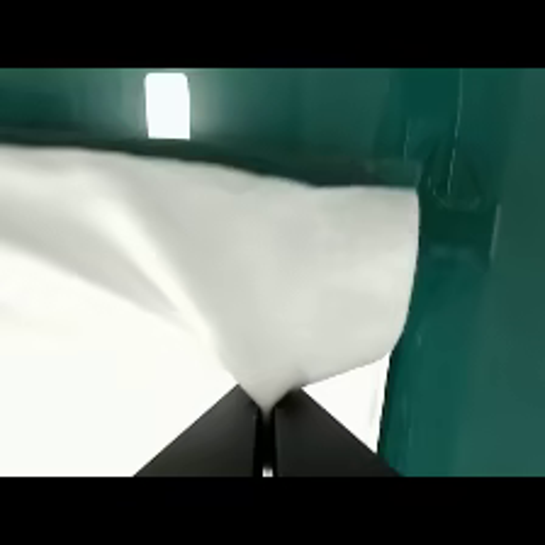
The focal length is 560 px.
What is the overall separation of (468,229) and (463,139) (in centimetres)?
3.2

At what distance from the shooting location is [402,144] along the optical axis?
0.647 feet

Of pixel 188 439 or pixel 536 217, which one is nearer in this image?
pixel 188 439

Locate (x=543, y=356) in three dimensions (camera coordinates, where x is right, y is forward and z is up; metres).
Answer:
(0.118, 0.214, -0.021)

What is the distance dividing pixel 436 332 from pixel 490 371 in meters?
0.03

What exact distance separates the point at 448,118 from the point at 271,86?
0.06m

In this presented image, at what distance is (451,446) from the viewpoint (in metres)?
0.24

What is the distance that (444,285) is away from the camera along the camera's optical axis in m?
0.21

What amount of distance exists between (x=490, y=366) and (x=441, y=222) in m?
0.06

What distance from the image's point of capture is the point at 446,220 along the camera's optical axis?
0.20m

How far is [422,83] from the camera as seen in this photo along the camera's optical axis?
19.0 cm

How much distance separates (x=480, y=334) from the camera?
21.7cm

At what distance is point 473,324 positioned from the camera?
8.52 inches

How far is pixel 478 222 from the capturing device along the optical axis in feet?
0.66

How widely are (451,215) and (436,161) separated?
2.0cm

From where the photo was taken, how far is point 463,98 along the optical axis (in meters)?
0.19

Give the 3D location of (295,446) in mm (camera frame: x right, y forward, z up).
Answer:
(12, 118, -30)

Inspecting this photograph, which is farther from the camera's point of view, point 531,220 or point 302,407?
point 531,220

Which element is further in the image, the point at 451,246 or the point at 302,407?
the point at 451,246

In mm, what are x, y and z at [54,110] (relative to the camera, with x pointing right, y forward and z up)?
(-70, 215, 74)

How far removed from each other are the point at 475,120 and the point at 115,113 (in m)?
0.13
